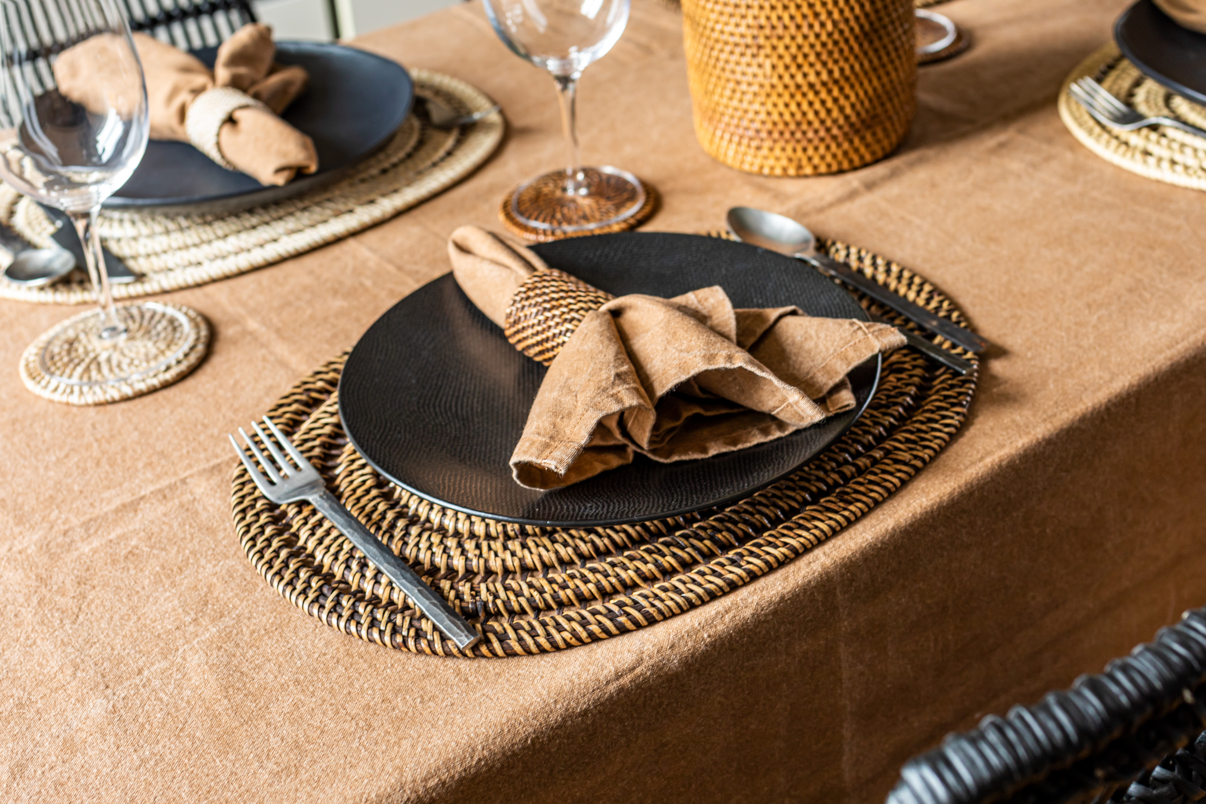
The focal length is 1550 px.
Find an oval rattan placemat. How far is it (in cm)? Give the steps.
Location: (581, 562)
Edges: (268, 580), (961, 423)
Span in the image = √((961 − 268)² + (580 − 423)²) = 711 px
True span ≈ 34.0 cm
Depth = focal length × true span ÷ span in the image = 1550 × 34.0 ÷ 711 = 74.1 cm
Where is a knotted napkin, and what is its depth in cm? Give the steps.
Location: (655, 364)
Edges: (471, 299), (850, 393)
Span in the image = √((850 − 471)² + (393 − 299)²) = 390 px
True span ≈ 19.2 cm
Depth = focal length × true span ÷ span in the image = 1550 × 19.2 ÷ 390 = 76.3 cm
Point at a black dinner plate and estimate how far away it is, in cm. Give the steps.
Location: (487, 388)
Edges: (343, 421), (878, 359)
Span in the image = √((878 − 343)² + (421 − 359)²) = 539 px
True span ≈ 28.0 cm
Depth = focal length × true span ÷ span in the image = 1550 × 28.0 ÷ 539 = 80.5 cm
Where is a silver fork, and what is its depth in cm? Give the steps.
Location: (347, 525)
Edges: (239, 428), (475, 643)
Span in the image = √((475 − 239)² + (643 − 428)²) = 319 px
True span ≈ 15.5 cm
Depth = focal length × true span ÷ span in the image = 1550 × 15.5 ÷ 319 = 75.3 cm
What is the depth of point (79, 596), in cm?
75.0
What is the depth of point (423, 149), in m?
1.148
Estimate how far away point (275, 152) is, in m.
1.026
